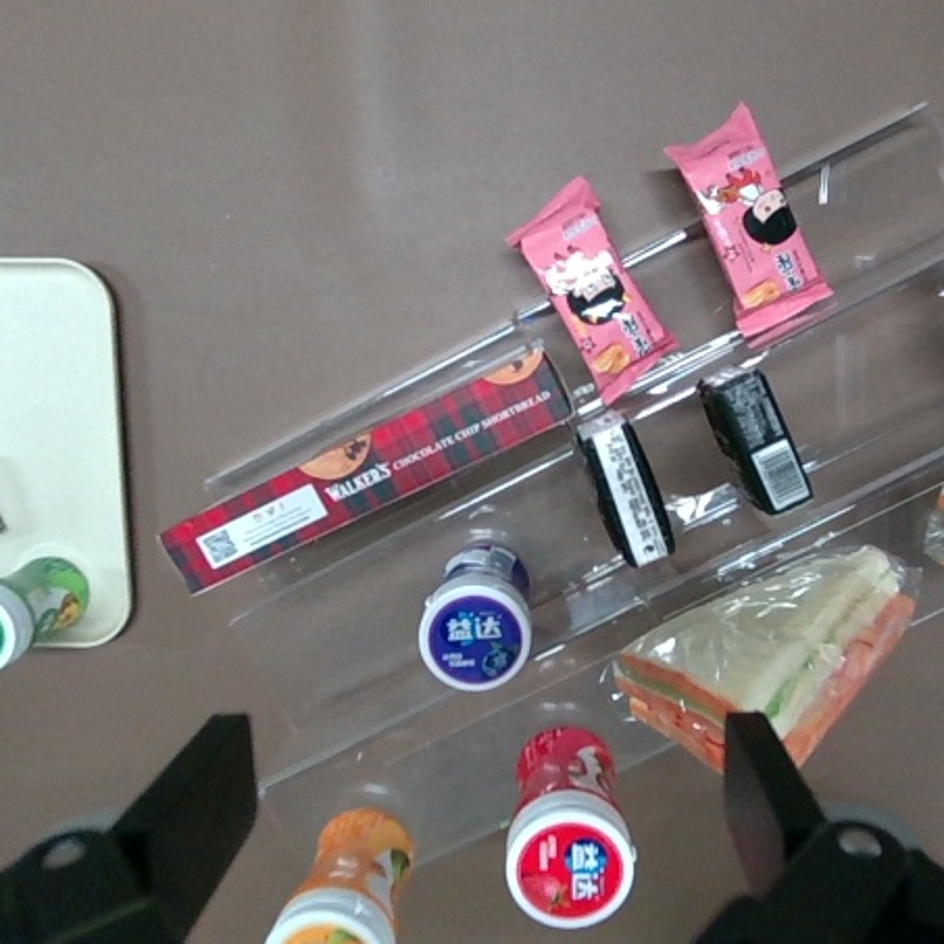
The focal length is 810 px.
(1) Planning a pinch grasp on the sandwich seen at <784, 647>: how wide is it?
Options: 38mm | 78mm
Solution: 78mm
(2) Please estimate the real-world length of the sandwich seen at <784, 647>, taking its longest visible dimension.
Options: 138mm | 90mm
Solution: 138mm
